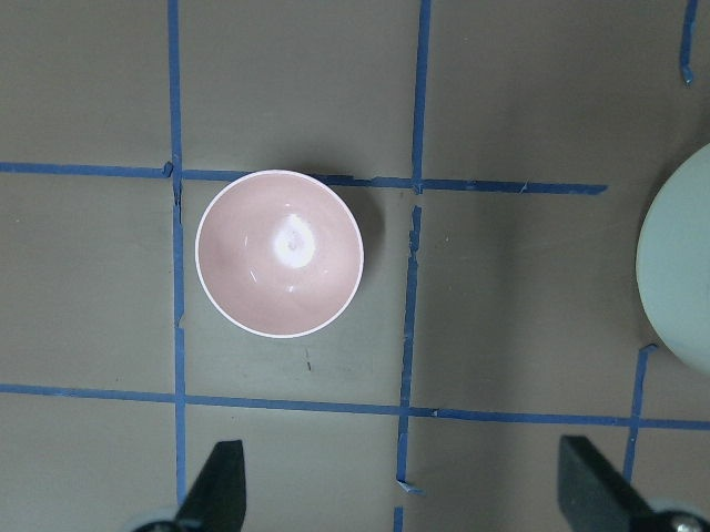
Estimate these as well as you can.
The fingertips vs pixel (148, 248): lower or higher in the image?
lower
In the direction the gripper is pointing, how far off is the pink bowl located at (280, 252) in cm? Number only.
36.2
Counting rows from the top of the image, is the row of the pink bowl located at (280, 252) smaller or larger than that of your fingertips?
smaller
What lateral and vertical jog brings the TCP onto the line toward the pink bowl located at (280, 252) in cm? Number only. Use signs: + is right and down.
(-9.1, -3.5)
